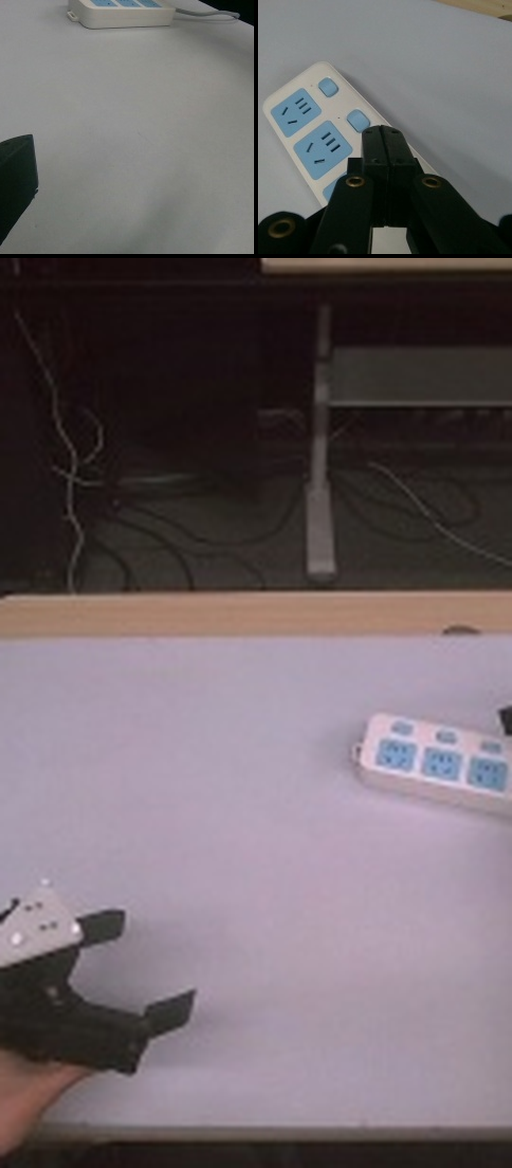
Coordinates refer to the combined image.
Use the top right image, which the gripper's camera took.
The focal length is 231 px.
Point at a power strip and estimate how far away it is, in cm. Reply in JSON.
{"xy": [312, 135], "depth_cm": 17.1}
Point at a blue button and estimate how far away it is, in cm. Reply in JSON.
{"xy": [359, 120], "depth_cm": 16.8}
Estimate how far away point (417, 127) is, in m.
0.187
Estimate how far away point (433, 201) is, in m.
0.063
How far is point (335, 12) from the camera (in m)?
0.271
